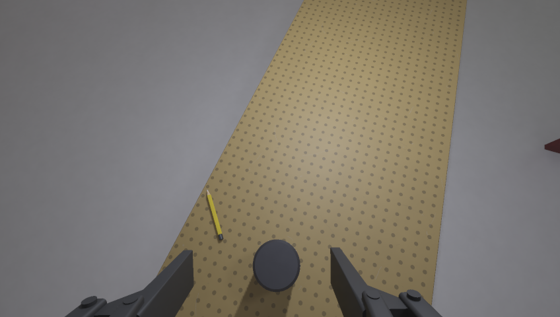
Question: What advance is still needed to bring the fingertips level with the can?
Answer: 8.3 in

Question: Is the pencil at a distance of less than 11 in from the tips of the gripper fingers?
Answer: no

Question: Would moving the gripper 5 in in its pointing direction leave it still before pixel (284, 287)?
Answer: yes

